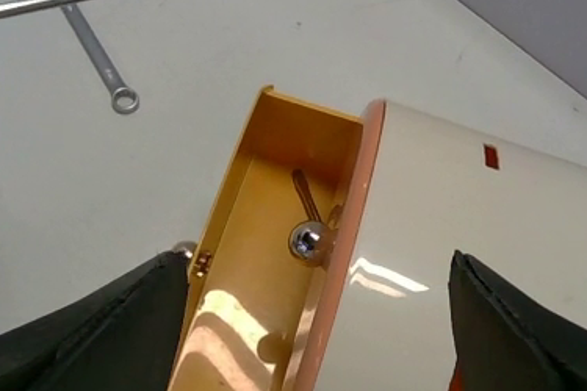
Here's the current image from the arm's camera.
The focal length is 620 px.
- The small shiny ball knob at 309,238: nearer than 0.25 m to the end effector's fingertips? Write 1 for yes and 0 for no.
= 1
